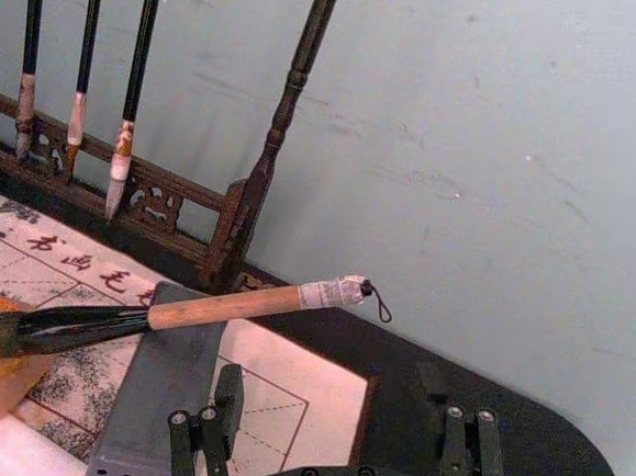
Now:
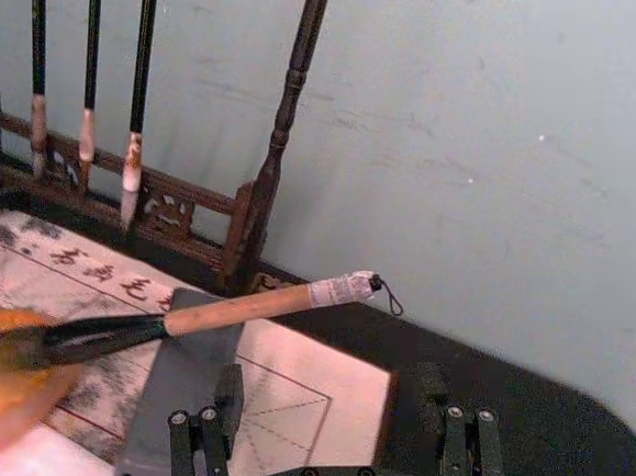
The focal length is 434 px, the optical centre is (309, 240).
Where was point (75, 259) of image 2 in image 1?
[53, 246]
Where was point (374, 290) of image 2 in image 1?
[364, 295]
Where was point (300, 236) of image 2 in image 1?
[285, 238]
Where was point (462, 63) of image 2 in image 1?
[458, 79]
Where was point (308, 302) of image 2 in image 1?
[297, 303]
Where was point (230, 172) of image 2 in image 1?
[219, 169]
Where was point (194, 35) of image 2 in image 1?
[193, 28]
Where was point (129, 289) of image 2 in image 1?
[108, 280]
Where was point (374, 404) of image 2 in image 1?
[350, 410]
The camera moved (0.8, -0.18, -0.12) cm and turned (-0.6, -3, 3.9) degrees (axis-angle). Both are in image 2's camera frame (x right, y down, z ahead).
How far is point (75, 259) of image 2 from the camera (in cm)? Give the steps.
In image 1: (53, 246)
Lens distortion: small
With the camera's turn undone = (53, 246) rotated by (0.6, 3, -3.9) degrees = (84, 257)
Shift in x = 84 - 75 = 9 px, too small to triangulate
Depth ≈ 37.9 cm
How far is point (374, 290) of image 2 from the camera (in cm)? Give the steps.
In image 1: (364, 295)
Lens distortion: small
With the camera's turn undone = (364, 295) rotated by (0.6, 3, -3.9) degrees = (391, 286)
Shift in x = 391 - 374 = 17 px
Pixels from centre = 391 - 309 = 82 px
Depth = (focal length · move right - pixels from centre · move ahead) / shift = (434 · 0.8 - 82 · (-0.12)) / 17 = (347.2 - (-9.84)) / 17 = 357.04 / 17 = 21.0 cm
